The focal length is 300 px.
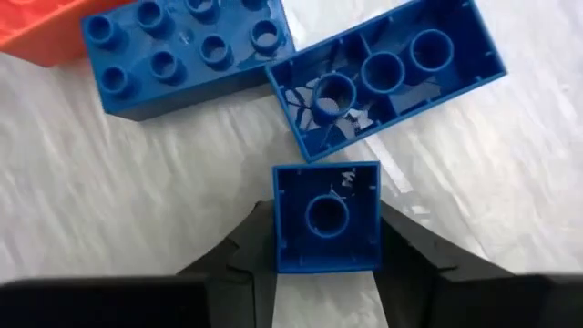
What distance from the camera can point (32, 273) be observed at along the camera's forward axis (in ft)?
0.367

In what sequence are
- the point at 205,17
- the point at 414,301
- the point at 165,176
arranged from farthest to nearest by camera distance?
the point at 165,176 → the point at 205,17 → the point at 414,301

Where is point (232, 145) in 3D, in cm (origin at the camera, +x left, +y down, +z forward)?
(2.1, -0.7, 10.9)

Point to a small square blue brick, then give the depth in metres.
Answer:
(327, 217), 0.088 metres

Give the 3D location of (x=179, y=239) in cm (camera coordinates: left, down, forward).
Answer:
(4.1, 2.7, 11.0)

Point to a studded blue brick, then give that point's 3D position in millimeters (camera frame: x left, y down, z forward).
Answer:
[187,50], at (32, -35, 90)

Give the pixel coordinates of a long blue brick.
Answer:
(387, 75)

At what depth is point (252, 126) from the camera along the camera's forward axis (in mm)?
108

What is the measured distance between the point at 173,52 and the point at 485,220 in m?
0.119

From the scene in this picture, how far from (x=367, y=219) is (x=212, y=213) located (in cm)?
5.6

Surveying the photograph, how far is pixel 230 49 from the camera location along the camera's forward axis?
3.48 inches

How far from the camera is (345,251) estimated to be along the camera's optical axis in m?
0.086

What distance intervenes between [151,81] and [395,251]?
85 mm

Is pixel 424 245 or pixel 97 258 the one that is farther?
pixel 97 258

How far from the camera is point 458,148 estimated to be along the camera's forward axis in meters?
0.106

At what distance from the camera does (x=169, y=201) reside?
0.360 feet

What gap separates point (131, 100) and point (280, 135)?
0.049 meters

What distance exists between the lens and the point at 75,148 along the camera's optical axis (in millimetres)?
111

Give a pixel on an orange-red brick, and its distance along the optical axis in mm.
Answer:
(46, 32), 91 mm

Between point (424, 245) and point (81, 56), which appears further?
point (81, 56)

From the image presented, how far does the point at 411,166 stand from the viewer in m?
0.106
